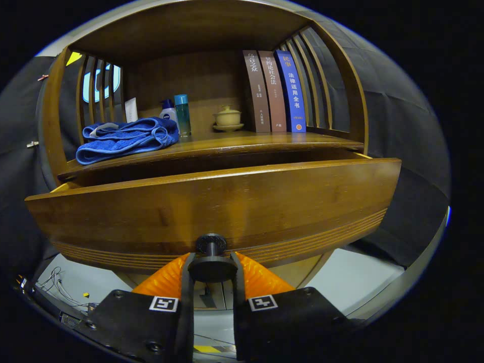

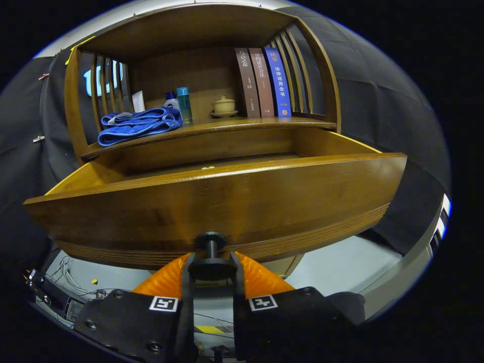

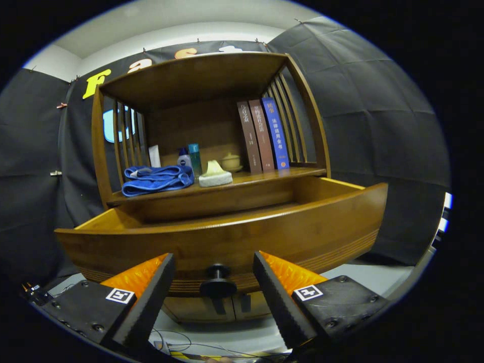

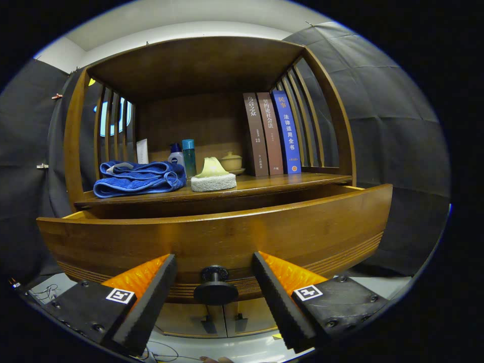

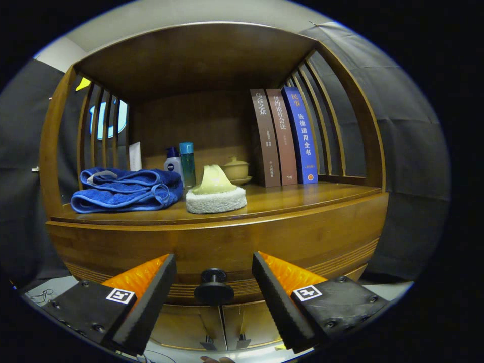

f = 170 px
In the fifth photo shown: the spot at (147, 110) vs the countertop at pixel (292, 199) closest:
countertop at pixel (292, 199)
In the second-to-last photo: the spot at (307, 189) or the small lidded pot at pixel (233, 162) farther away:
small lidded pot at pixel (233, 162)
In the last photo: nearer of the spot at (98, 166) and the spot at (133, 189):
spot at (133, 189)
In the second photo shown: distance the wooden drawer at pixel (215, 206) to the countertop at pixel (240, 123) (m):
0.21
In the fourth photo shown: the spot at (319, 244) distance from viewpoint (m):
0.16
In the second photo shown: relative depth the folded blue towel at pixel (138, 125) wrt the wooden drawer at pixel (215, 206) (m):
0.15
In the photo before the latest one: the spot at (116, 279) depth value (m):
0.07
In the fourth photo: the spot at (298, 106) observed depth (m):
0.40
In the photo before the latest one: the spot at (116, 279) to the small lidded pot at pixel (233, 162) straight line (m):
0.44
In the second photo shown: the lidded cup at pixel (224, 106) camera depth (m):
0.46
